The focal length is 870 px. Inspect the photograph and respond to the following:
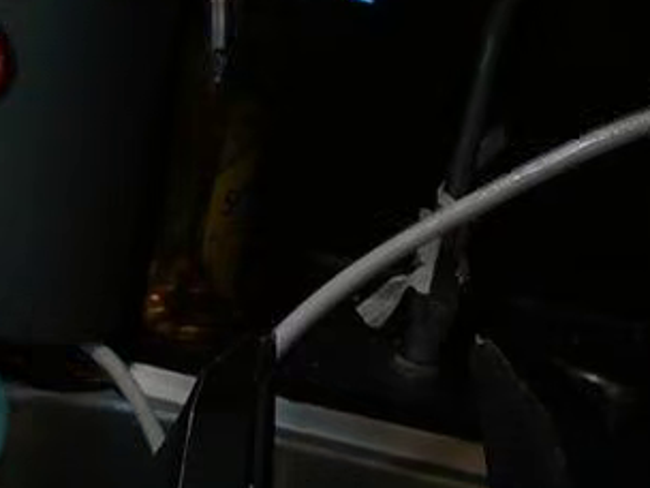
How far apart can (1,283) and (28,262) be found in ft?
0.07

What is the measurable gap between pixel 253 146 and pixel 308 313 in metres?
0.15

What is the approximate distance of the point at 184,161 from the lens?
0.50m

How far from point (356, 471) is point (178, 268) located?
16.0 centimetres

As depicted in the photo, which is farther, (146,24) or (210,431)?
(146,24)

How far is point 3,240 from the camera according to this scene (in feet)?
1.52

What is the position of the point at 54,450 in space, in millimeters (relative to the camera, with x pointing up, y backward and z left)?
(-115, -477, 151)

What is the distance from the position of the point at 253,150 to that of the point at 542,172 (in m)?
0.19

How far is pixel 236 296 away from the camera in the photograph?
1.802 ft

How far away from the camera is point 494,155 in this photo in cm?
54.1

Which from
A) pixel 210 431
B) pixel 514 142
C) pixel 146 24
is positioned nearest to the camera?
pixel 210 431

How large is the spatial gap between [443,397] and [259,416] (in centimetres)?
43.6

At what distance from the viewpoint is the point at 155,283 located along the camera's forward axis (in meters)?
0.52

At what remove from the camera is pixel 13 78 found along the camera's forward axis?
43.7cm

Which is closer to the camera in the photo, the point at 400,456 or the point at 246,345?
the point at 246,345

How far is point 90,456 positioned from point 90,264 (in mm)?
108

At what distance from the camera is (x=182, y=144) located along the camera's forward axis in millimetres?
499

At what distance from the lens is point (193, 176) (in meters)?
0.50

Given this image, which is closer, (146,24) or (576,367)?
(146,24)

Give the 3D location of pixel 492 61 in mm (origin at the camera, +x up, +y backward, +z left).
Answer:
(103, -487, -95)

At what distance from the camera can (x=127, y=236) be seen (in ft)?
1.62

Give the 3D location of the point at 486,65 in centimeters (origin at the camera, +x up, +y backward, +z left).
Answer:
(10.1, -48.9, -9.1)

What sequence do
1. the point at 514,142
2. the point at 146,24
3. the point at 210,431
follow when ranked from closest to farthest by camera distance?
the point at 210,431
the point at 146,24
the point at 514,142
